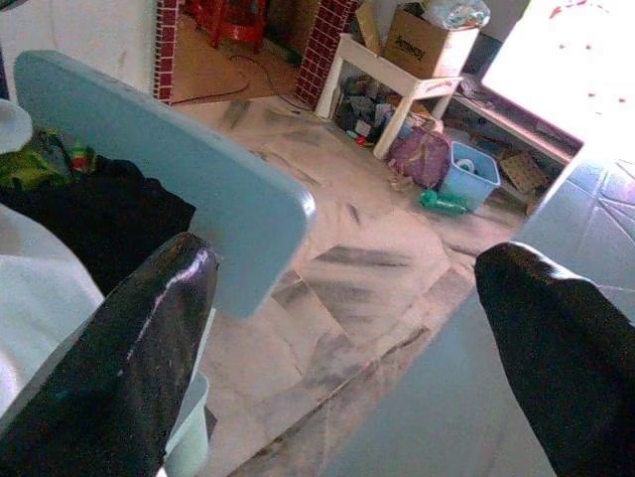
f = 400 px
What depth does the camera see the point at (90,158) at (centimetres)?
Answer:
36.1
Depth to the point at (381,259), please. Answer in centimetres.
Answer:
128.4
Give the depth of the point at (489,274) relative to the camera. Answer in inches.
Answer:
3.8
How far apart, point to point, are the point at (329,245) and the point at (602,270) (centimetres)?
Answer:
101.8
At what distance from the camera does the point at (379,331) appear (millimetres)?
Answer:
1077
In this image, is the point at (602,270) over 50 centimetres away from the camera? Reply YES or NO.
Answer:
NO
